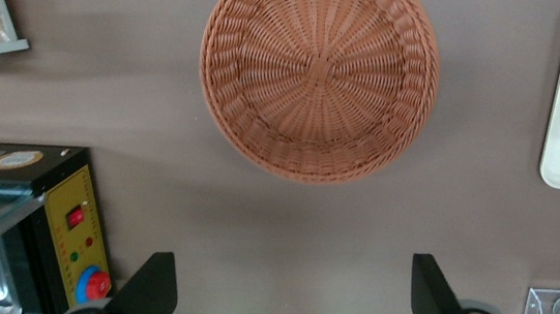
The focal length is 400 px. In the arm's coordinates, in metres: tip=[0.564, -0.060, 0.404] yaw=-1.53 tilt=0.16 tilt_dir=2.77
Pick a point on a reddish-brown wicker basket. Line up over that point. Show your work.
Reddish-brown wicker basket: at (321, 63)
Spot straight below the gripper: (334, 79)
Offset right in the image ≈ -0.017 m
Offset up in the image ≈ 0.022 m
Image right, in the arm's axes = (cos(yaw), sin(yaw)) = (cos(-1.53), sin(-1.53)) = (0.041, -0.999)
Image up, in the arm's axes = (-sin(yaw), cos(yaw)) = (0.999, 0.041)
Move = offset right × image right + offset up × image up = -0.017 × (0.041, -0.999) + 0.022 × (0.999, 0.041) = (0.021, 0.018) m
Target = tip + move = (0.564, -0.060) + (0.021, 0.018) = (0.585, -0.042) m
Distance to move = √(0.021² + 0.018²) = 0.028 m
Lined up to begin with (within 0.02 m)? 0.028 ≥ 0.02, so no
